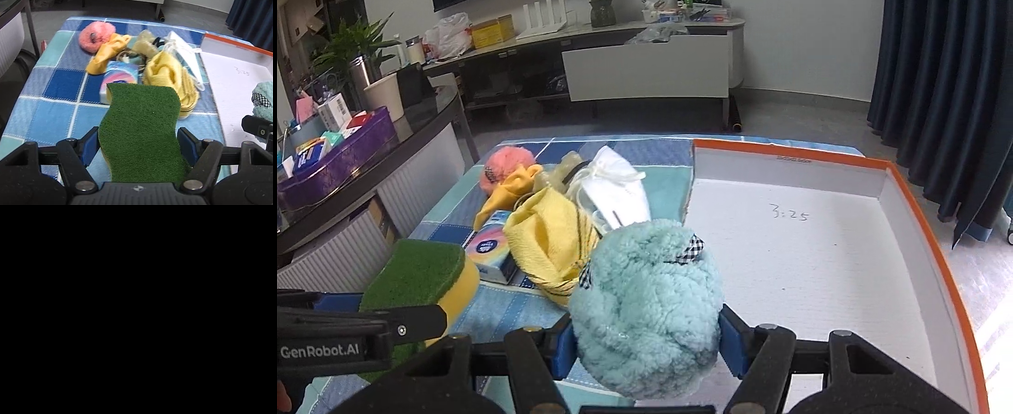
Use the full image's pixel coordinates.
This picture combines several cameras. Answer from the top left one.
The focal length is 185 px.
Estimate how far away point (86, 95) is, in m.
0.24
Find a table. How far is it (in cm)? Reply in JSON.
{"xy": [54, 91], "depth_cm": 23.9}
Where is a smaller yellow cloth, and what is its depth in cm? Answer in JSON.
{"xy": [108, 54], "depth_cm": 27.1}
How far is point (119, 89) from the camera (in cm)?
14.9
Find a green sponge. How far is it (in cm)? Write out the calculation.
Pixel: (140, 130)
Edge pixels: (98, 131), (175, 134)
Size in the image = √((175 - 98)² + (134 - 131)²) = 77 px
Real size ≈ 5.6 cm
Depth = focal length × real size / size in the image = 185 × 5.6 / 77 = 13.5 cm
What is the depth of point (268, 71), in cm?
36.7
